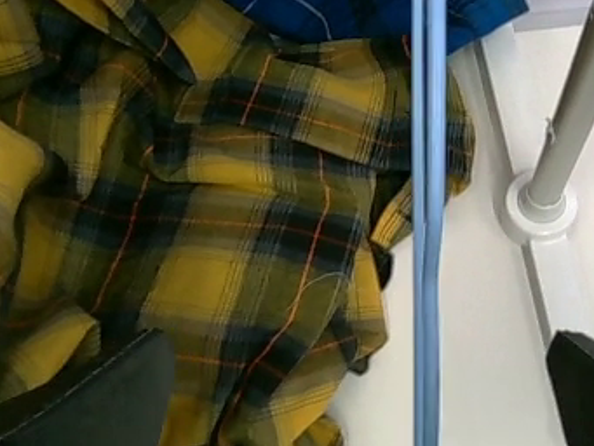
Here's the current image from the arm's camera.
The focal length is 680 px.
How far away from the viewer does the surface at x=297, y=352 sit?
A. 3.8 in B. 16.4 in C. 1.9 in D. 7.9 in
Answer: B. 16.4 in
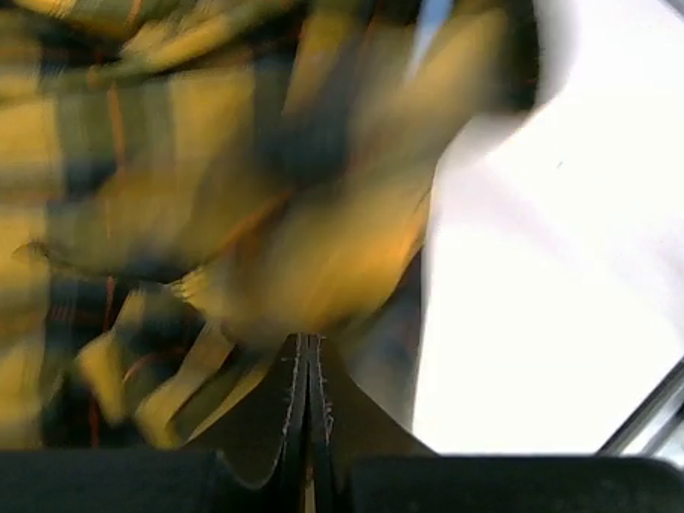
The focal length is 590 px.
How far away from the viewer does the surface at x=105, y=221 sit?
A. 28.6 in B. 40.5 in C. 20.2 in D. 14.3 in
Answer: D. 14.3 in
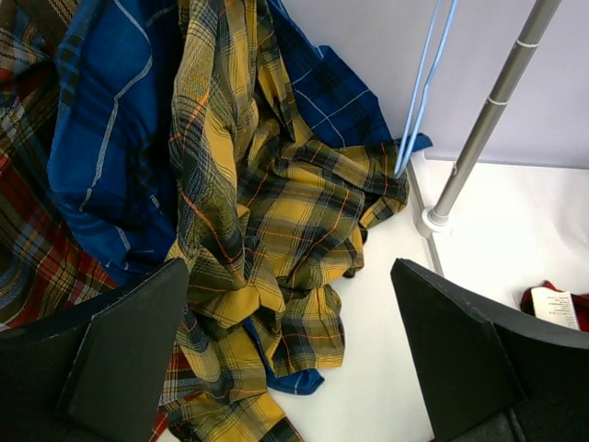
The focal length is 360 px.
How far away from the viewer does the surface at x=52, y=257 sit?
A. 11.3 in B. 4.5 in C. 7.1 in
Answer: A. 11.3 in
